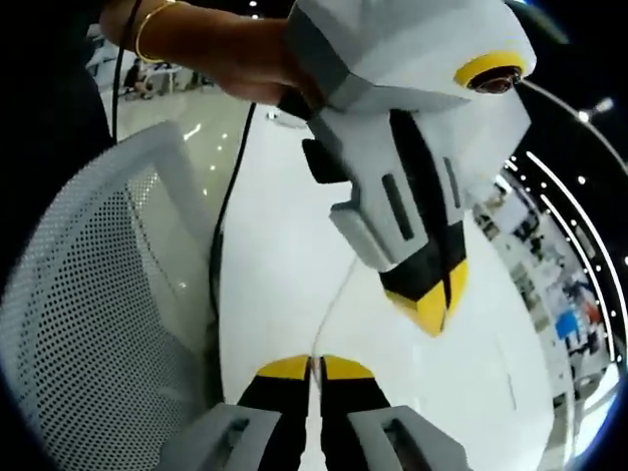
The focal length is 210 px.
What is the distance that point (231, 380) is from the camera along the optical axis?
0.151 metres

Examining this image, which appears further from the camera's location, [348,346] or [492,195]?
[492,195]

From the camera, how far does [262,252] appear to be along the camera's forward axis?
0.898 ft

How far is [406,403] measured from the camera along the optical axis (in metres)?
0.183

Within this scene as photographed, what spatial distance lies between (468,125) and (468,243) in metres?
2.042

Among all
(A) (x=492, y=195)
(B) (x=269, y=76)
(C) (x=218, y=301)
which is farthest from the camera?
(A) (x=492, y=195)

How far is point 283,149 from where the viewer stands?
53.7 cm

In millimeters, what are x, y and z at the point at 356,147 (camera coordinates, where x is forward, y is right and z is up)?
(68, 15, 31)

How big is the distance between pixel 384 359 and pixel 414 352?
59 mm

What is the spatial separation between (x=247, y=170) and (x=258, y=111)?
54.8 centimetres

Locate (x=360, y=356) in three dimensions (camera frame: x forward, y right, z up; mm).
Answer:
(216, 55, -141)

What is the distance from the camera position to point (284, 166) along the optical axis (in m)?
0.468

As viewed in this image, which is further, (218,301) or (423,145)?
(218,301)

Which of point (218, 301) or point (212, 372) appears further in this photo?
point (218, 301)

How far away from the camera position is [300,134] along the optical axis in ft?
2.274

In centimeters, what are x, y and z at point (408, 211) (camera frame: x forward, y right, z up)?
(7.9, 3.8, 1.0)

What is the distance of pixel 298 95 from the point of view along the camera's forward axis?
10.1cm

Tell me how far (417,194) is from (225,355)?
20.4 centimetres

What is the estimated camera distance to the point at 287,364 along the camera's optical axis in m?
0.088

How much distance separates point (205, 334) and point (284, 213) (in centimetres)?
22.4

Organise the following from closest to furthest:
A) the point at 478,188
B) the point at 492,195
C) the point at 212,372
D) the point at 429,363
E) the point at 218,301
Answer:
the point at 212,372 < the point at 218,301 < the point at 429,363 < the point at 492,195 < the point at 478,188

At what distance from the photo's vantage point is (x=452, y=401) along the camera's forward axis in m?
0.195

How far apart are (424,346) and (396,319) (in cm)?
6.7
